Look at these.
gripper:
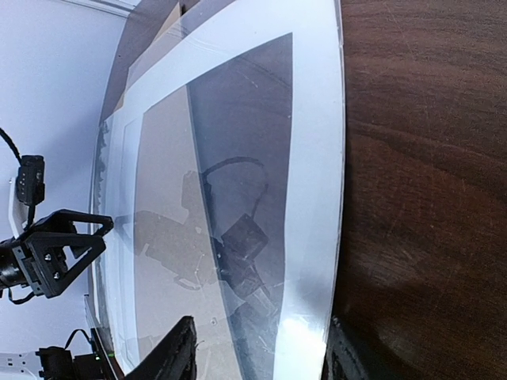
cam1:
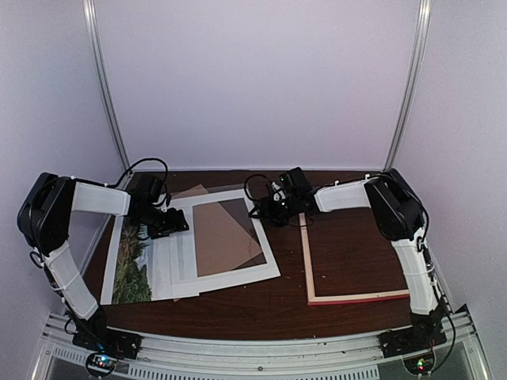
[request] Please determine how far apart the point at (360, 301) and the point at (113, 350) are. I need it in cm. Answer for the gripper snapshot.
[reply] I get 44.5 cm.
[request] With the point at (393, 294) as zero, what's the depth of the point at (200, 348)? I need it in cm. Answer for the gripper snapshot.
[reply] 7.7 cm farther.
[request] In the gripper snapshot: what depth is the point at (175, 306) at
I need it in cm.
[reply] Looks like 17.9 cm.
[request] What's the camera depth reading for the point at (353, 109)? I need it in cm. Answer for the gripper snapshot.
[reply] Roughly 9.3 cm from the viewpoint.
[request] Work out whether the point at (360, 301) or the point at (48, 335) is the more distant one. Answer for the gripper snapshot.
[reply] I'd go with the point at (48, 335).
